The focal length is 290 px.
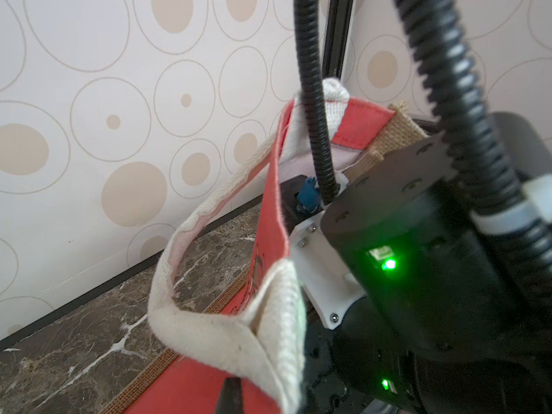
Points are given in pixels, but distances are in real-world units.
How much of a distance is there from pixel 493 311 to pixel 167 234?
0.501 metres

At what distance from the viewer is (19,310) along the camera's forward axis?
376mm

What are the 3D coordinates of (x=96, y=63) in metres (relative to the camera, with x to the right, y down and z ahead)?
(-0.216, -0.160, 0.340)

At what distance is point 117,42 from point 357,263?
1.271ft

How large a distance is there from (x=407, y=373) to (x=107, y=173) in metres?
0.417

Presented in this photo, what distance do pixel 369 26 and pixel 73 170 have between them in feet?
1.772

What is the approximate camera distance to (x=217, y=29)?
0.433 meters

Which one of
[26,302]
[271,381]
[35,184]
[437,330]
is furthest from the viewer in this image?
[26,302]

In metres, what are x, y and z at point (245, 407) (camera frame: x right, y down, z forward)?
(-0.008, 0.047, 0.069)

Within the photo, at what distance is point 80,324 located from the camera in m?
0.374

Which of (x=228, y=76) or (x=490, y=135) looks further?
(x=228, y=76)

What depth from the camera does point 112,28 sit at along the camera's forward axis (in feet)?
1.111

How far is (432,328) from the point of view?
9.7 centimetres

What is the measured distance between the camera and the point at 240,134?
54.9cm

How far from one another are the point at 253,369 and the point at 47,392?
1.287ft

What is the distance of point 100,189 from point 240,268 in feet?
0.777

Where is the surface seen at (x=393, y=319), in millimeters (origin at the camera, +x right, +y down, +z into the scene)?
(41, 37, 105)

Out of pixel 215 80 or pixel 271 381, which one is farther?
pixel 215 80

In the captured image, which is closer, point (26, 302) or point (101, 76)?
point (101, 76)

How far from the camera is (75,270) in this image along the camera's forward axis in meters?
0.418

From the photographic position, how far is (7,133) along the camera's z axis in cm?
30.3

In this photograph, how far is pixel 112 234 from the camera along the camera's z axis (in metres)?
0.440

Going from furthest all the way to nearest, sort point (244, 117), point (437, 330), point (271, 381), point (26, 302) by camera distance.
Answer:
point (244, 117)
point (26, 302)
point (437, 330)
point (271, 381)
